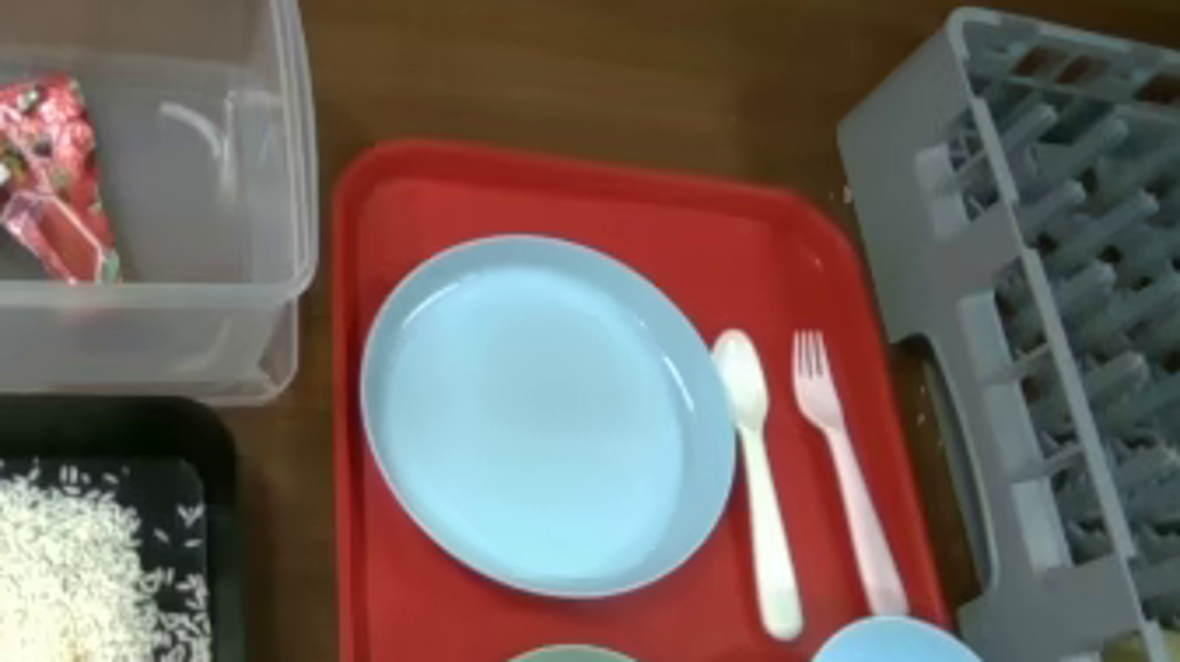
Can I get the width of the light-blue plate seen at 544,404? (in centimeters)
18.3 centimeters
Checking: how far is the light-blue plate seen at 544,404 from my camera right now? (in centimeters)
54.7 centimeters
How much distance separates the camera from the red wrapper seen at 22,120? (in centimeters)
51.7 centimeters
